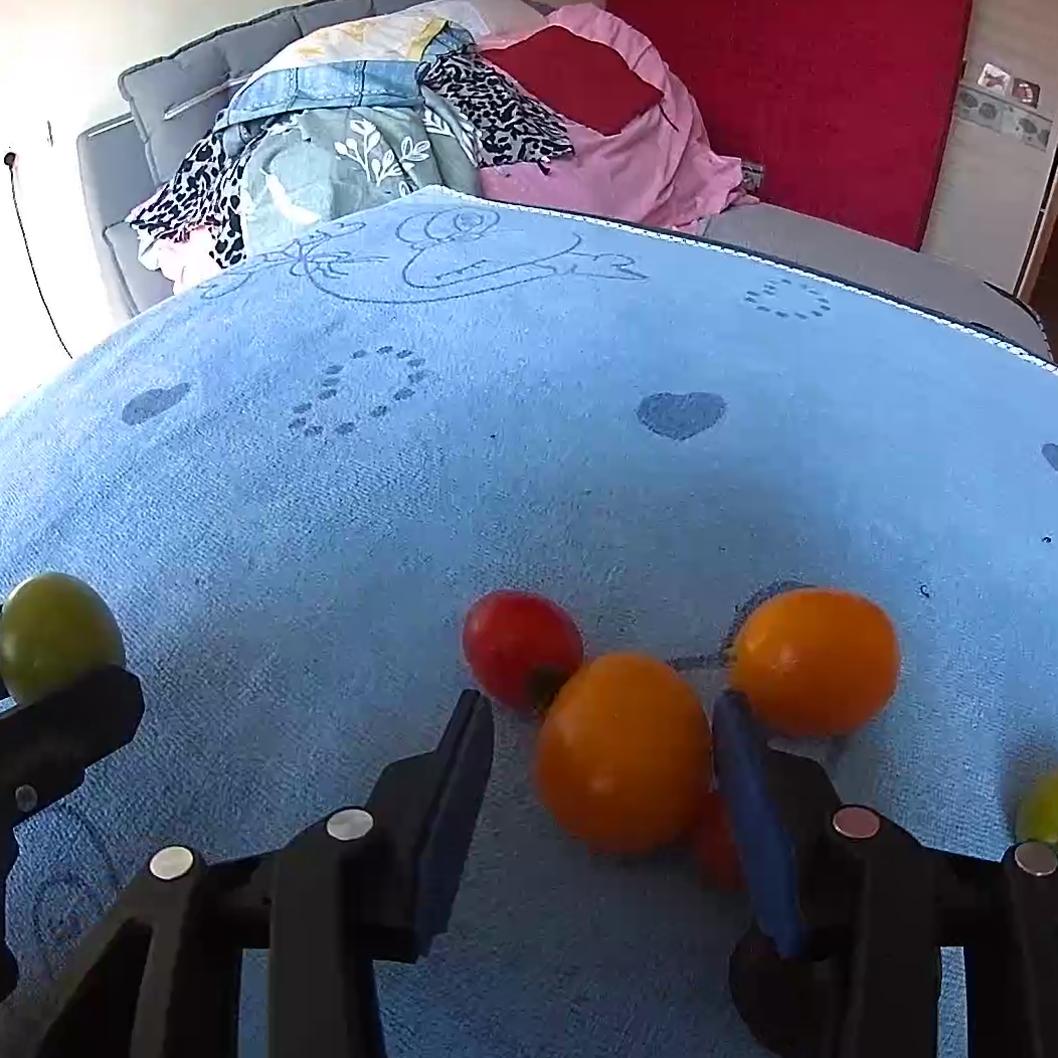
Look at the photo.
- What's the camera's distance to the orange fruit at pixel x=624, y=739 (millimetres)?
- 111 millimeters
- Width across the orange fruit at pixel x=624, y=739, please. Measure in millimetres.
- 35 millimeters
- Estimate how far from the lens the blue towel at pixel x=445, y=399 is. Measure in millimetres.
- 229 millimeters
